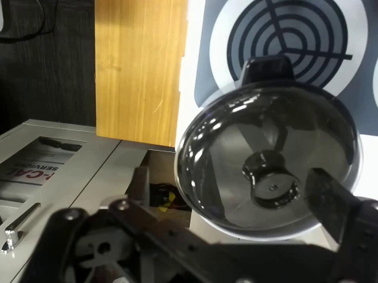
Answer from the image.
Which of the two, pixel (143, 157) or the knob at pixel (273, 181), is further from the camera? pixel (143, 157)
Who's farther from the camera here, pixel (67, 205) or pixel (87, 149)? pixel (87, 149)
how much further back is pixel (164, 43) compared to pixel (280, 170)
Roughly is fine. roughly 0.56 m
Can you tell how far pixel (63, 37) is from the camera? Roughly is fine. roughly 1.04 m
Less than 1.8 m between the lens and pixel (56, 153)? yes
